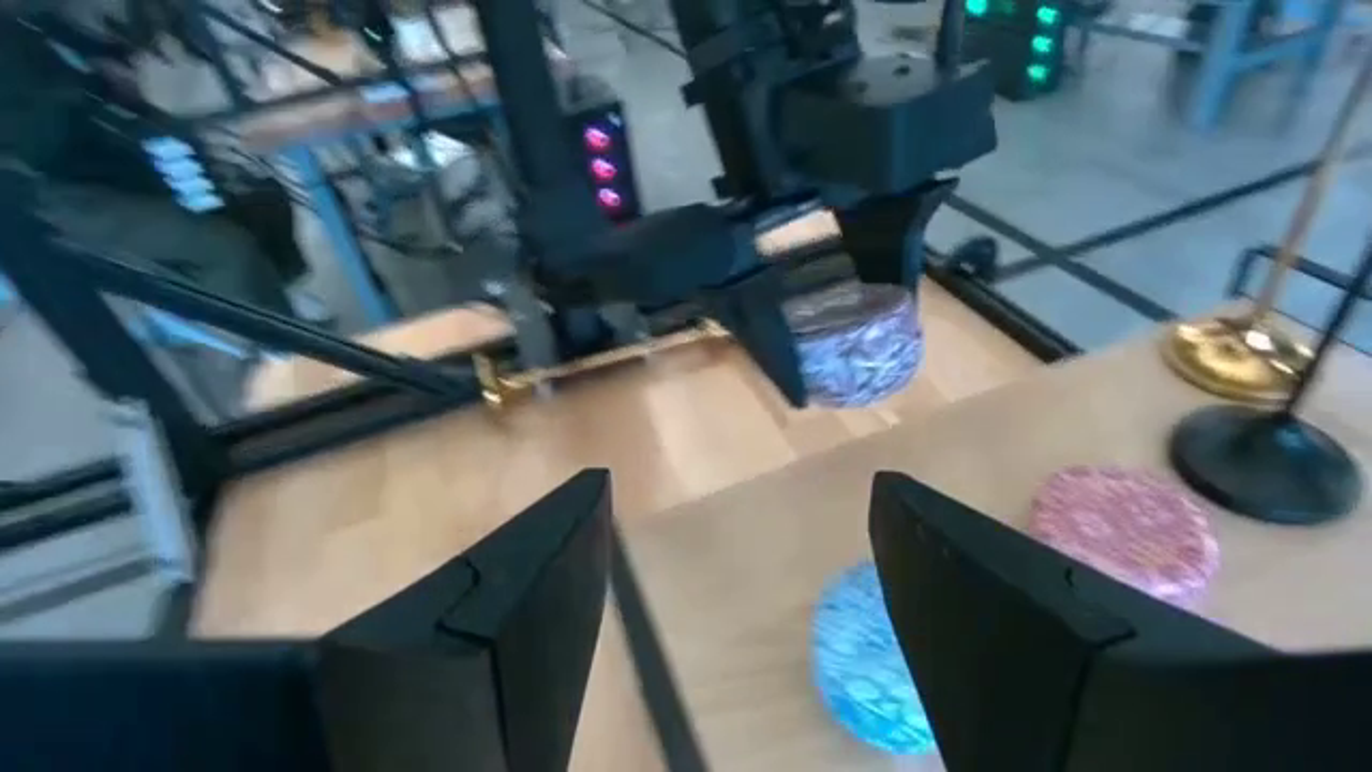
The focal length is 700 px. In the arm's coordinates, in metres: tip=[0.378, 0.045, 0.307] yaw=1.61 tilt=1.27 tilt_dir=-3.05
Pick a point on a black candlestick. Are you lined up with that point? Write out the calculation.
Black candlestick: pixel (1265, 464)
Spot straight below the gripper: below the picture
Error right in the picture: about 0.215 m
Error up in the picture: about 0.139 m
Picture right, in the arm's axes = (cos(yaw), sin(yaw)) = (cos(1.61), sin(1.61)) = (-0.039, 0.999)
Picture up, in the arm's axes = (-sin(yaw), cos(yaw)) = (-0.999, -0.039)
Move = error right * picture right + error up * picture up = 0.215 * (-0.039, 0.999) + 0.139 * (-0.999, -0.039) = (-0.147, 0.209) m
Goal = tip + move = (0.378, 0.045) + (-0.147, 0.209) = (0.231, 0.254) m
Distance to move = sqrt((-0.147)^2 + 0.209^2) = 0.256 m
Lined up (within 0.02 m)? 0.256 >= 0.02, so no
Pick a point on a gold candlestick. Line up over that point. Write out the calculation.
Gold candlestick: pixel (1231, 354)
Spot straight below the gripper: below the picture
Error right in the picture: about 0.245 m
Error up in the picture: about 0.215 m
Picture right, in the arm's axes = (cos(yaw), sin(yaw)) = (cos(1.61), sin(1.61)) = (-0.039, 0.999)
Picture up, in the arm's axes = (-sin(yaw), cos(yaw)) = (-0.999, -0.039)
Move = error right * picture right + error up * picture up = 0.245 * (-0.039, 0.999) + 0.215 * (-0.999, -0.039) = (-0.224, 0.236) m
Goal = tip + move = (0.378, 0.045) + (-0.224, 0.236) = (0.154, 0.281) m
Distance to move = sqrt((-0.224)^2 + 0.236^2) = 0.325 m
Lined up to begin with (within 0.02 m)? 0.325 >= 0.02, so no
